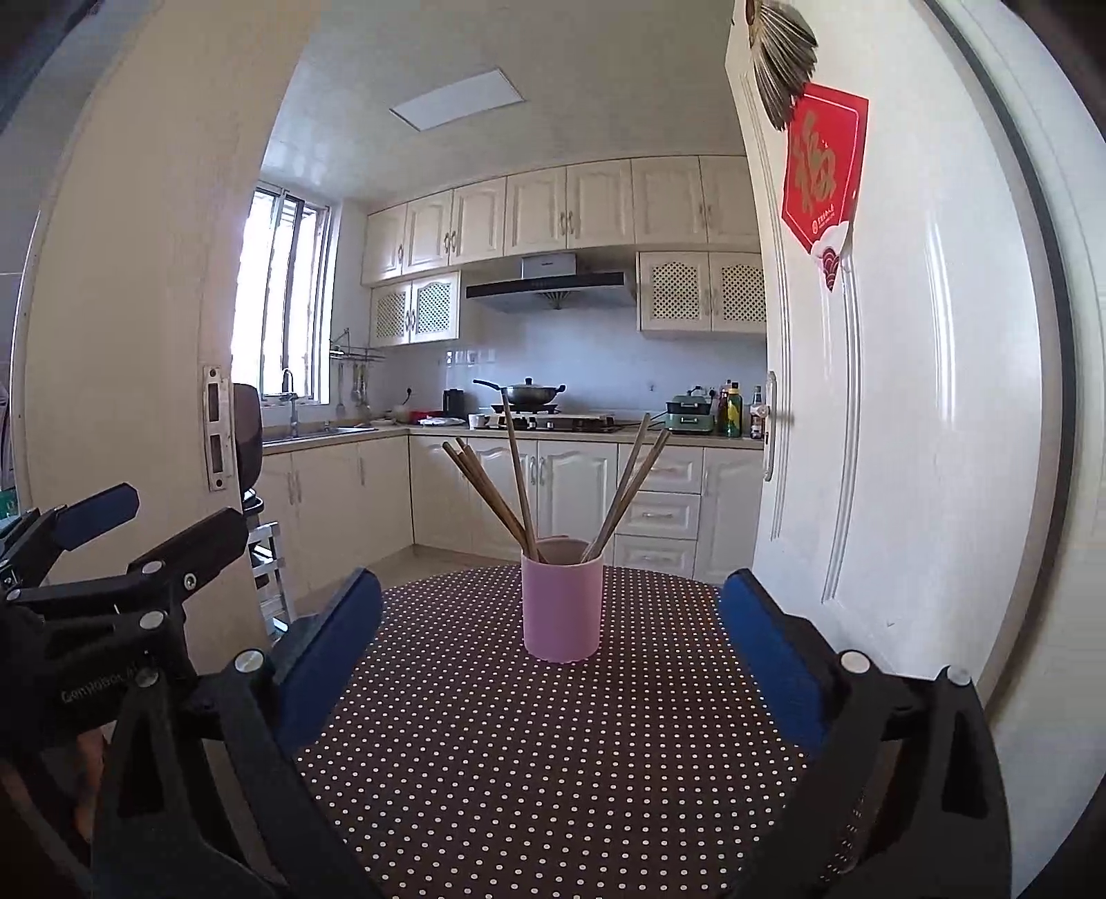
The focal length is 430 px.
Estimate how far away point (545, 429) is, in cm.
212.1
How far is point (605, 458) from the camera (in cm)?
197.3
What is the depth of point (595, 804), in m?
0.20
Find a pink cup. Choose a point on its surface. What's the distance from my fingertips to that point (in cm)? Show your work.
Where the fingertips would meet: at (555, 569), depth ≈ 12.9 cm
Pink cup: at (562, 594), depth ≈ 36.9 cm
Ahead = object depth − fingertip depth = 36.9 − 12.9 = 24.0 cm
Right of the fingertips ≈ 0.9 cm
Down from the fingertips ≈ 9.1 cm
Distance = √(ahead² + right² + down²) = √(24.0² + 0.9² + 9.1²) = 25.7 cm
